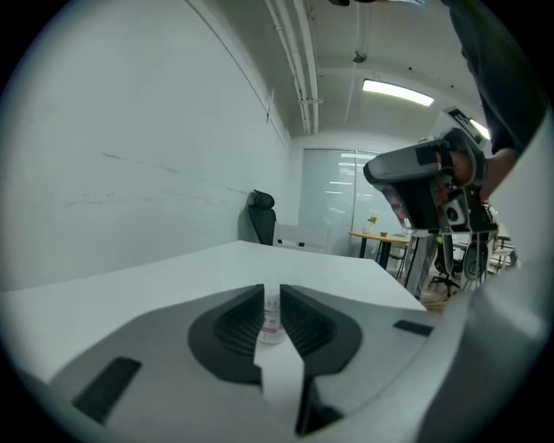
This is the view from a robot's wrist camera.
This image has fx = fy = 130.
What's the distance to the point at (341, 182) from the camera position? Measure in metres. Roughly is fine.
2.3 meters
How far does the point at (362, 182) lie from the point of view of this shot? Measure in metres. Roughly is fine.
2.2 meters
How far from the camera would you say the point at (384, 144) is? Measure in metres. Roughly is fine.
2.0 meters
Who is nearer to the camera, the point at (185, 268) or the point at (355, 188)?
The point at (185, 268)
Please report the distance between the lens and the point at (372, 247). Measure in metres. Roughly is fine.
2.1 meters
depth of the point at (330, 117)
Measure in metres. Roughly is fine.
2.3 meters
